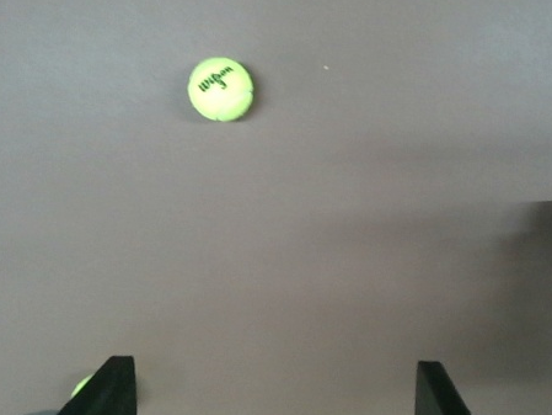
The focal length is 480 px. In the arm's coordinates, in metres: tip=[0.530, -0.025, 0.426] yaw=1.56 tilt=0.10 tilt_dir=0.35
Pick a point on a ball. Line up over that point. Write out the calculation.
Ball: pixel (219, 85)
Where the gripper would land: (285, 194)
Gap right in the image ≈ -0.064 m
Gap up in the image ≈ 0.127 m
Image right, in the arm's axes = (cos(yaw), sin(yaw)) = (cos(1.56), sin(1.56)) = (0.011, 1.000)
Image up, in the arm's axes = (-sin(yaw), cos(yaw)) = (-1.000, 0.011)
Move = gap right · image right + gap up · image up = -0.064 · (0.011, 1.000) + 0.127 · (-1.000, 0.011) = (-0.128, -0.063) m
New position = tip + move = (0.530, -0.025) + (-0.128, -0.063) = (0.402, -0.088) m
Length of the move = √((-0.128)² + (-0.063)²) = 0.143 m
Lined up already (within 0.02 m)? 0.143 ≥ 0.02, so no
